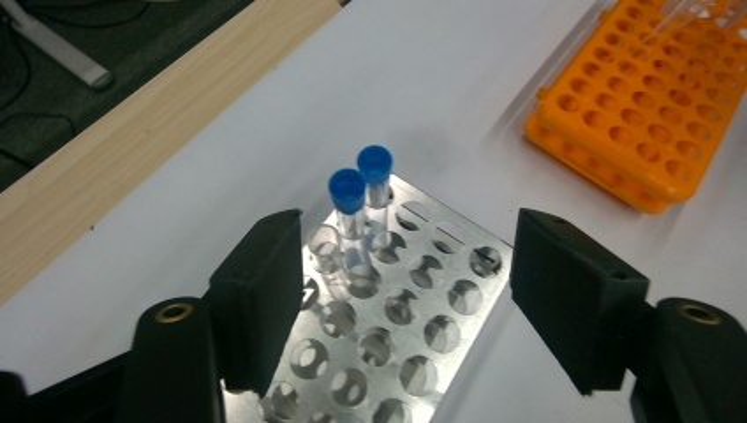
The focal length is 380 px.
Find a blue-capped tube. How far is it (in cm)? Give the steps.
Pixel: (346, 180)
Edges: (335, 204), (363, 204)
Size in pixels = 363 - 335 = 28 px
Actual size: about 1.3 cm
Depth = focal length * actual size / size in pixels = 380 * 1.3 / 28 = 17.6 cm
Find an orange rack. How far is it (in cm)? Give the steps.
Pixel: (629, 118)
Edges: (583, 47), (722, 134)
Size in pixels = sqrt((722 - 583)^2 + (134 - 47)^2) = 164 px
Actual size: about 12.2 cm
Depth = focal length * actual size / size in pixels = 380 * 12.2 / 164 = 28.3 cm
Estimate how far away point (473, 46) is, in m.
0.375
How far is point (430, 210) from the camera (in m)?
0.220
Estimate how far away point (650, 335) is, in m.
0.066
